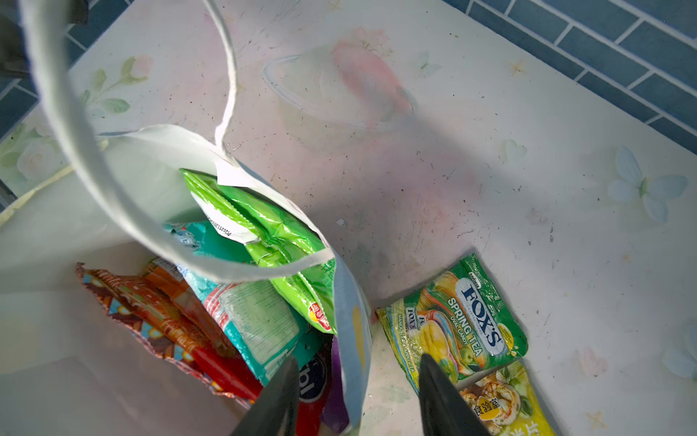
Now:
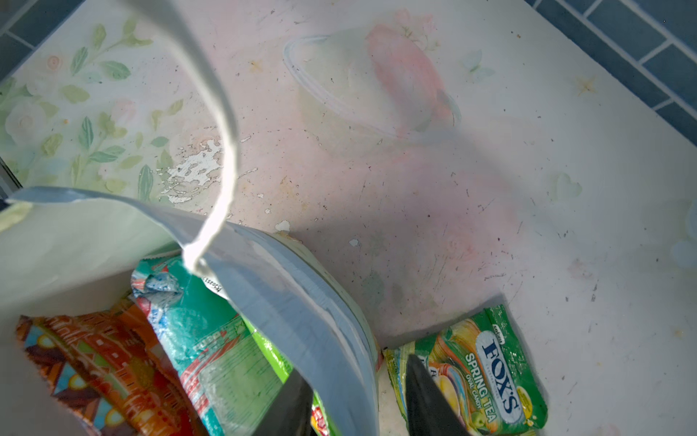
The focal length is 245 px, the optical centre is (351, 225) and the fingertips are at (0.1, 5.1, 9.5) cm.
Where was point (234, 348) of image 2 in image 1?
[245, 283]
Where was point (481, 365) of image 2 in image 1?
[463, 307]
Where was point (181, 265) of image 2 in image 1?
[195, 226]
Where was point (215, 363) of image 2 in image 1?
[231, 291]
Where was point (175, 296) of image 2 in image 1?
[193, 247]
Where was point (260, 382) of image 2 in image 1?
[269, 313]
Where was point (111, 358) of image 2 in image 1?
[147, 297]
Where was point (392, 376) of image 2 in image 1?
[386, 331]
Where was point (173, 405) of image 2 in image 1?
[198, 337]
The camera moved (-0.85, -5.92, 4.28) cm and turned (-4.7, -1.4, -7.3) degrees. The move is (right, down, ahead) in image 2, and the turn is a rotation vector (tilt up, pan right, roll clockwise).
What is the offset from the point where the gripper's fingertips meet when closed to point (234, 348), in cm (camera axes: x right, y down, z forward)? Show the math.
Same point in image 1: (245, 283)
Lens distortion: small
Without the rotation = (245, 283) rotated by (4.7, 1.4, 7.3) degrees = (248, 249)
Disparity in y = 249 - 348 = -99 px
Pixels from centre = 249 - 225 = 24 px
Depth = (focal length * move down - pixels from centre * move ahead) / disparity = (245 * (-5.92) - 24 * 4.28) / (-99) = (-1450.4 - 102.72) / (-99) = -1553.12 / (-99) = 15.7 cm
Right of the camera: about -7.5 cm
Down from the camera: about 7.3 cm
Offset = (right, down, depth) - fingertips = (-7.5, 7.3, 15.7) - (0.1, 5.1, 9.5) = (-7.6, 2.2, 6.2) cm
Would the fingertips close on that exact spot? no
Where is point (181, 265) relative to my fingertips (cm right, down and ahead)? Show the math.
Same point in image 1: (195, 226)
Lens distortion: small
Without the rotation = (195, 226) rotated by (4.7, 1.4, 7.3) degrees = (205, 187)
Disparity in y = 187 - 265 = -78 px
Pixels from centre = 187 - 225 = -38 px
Depth = (focal length * move down - pixels from centre * move ahead) / disparity = (245 * (-5.92) - (-38) * 4.28) / (-78) = (-1450.4 - (-162.64)) / (-78) = -1287.76 / (-78) = 16.5 cm
Right of the camera: about -11.5 cm
Down from the camera: about 2.5 cm
Offset = (right, down, depth) - fingertips = (-11.5, 2.5, 16.5) - (0.1, 5.1, 9.5) = (-11.6, -2.6, 7.0) cm
Would the fingertips close on that exact spot? no
